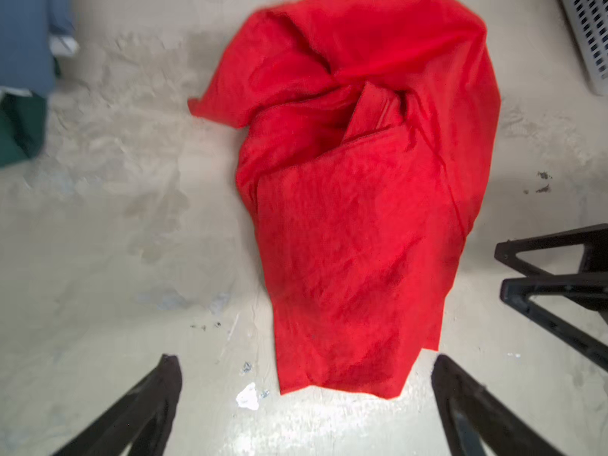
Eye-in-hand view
What's the z-distance of the point at (124, 347) from the camera, in centimetres? Leave out the unit.
Answer:
18.7
Does the point at (327, 192) or the point at (518, 423) sit farther from the camera?
Answer:
point at (327, 192)
Report the depth value at the point at (213, 192). Answer in centimetres. Leave out the unit.
Answer:
22.2
distance from the point at (195, 265) to the point at (213, 192), in centimetres? Leave out the unit.
Answer:
6.0
At what distance from the camera does the point at (195, 265) appear, in centimetres? Leave out the unit.
Answer:
20.8
In this picture, how far from the camera is the point at (287, 72), in centimetres? Leave out the unit.
Answer:
22.0
Camera-to-point at (409, 115) range, in centimetres? Leave out the unit.
Answer:
20.4
Please give distance of the point at (124, 347) from the point at (518, 423). Answer in centimetres. Leave out the unit.
Answer:
22.3
